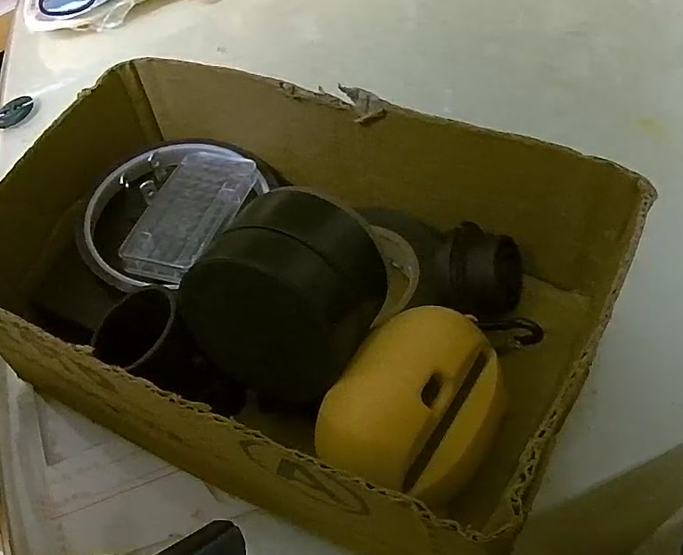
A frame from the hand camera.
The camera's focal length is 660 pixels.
Which sits in front relative to the camera, the spot at [164, 263] or the spot at [243, 42]? Reply in plain English.
=> The spot at [164, 263] and the spot at [243, 42] differ in depth, and the closer of them is the spot at [164, 263].
How far do you reckon the spot at [181, 243] is from the spot at [184, 491]? Reply in plain English.
=> A straight line from the spot at [181, 243] to the spot at [184, 491] would be 3.7 in long.
Tell me the distance between the spot at [164, 263] and the spot at [78, 287]. Reply in plain English.
=> The distance separating the spot at [164, 263] and the spot at [78, 287] is roughly 1.7 in.
What's the length of the vector from the spot at [450, 82] to the spot at [243, 42]? Reply in plain English.
=> As the crow flies, the spot at [450, 82] to the spot at [243, 42] is 5.7 in.
Please tell me the depth of the spot at [450, 82] as seen from the camera. Reply in plain English.
=> Measured from the camera, the spot at [450, 82] is 14.4 in away.
